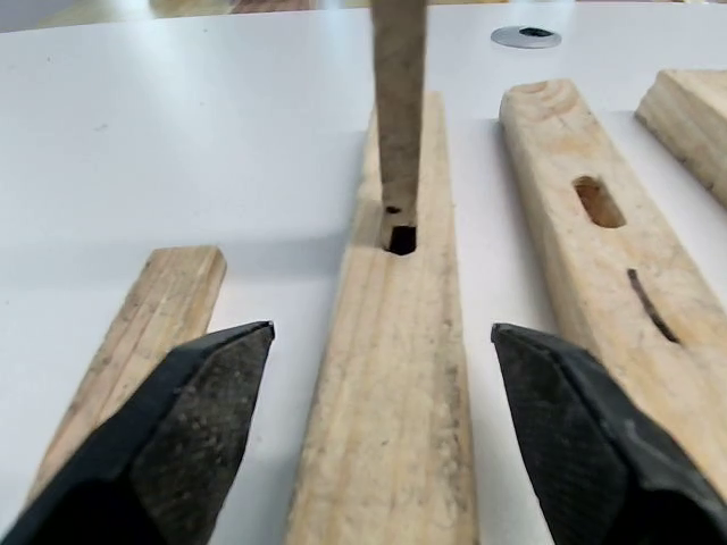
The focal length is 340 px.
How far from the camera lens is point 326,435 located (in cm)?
8.4

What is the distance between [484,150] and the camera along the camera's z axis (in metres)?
0.193

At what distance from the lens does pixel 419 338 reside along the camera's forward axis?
97mm

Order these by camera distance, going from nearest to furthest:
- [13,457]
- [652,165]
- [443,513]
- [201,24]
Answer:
[443,513] → [13,457] → [652,165] → [201,24]

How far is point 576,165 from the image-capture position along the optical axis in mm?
147

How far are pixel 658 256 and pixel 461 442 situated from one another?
3.65 inches

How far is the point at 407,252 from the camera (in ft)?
0.383

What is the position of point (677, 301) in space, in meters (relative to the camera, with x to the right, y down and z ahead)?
(0.090, 0.001, 0.102)

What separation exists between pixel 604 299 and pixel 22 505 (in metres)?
0.179

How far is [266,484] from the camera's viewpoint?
0.095 meters

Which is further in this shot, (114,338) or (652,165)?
(652,165)

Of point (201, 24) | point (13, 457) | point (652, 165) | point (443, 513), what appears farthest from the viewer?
point (201, 24)

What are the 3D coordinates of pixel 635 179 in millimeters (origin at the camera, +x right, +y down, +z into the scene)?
(105, -48, 139)

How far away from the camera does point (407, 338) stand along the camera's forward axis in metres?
0.098

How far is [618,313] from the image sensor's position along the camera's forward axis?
100 mm

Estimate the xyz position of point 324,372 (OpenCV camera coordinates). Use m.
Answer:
(-0.014, 0.020, 0.093)

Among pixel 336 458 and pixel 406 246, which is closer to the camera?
pixel 336 458

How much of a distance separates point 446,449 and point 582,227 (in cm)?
9.3

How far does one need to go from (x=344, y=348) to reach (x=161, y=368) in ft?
0.149

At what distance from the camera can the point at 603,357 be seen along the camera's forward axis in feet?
0.305

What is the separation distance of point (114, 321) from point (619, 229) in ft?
0.589

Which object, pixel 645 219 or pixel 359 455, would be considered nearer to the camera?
pixel 359 455
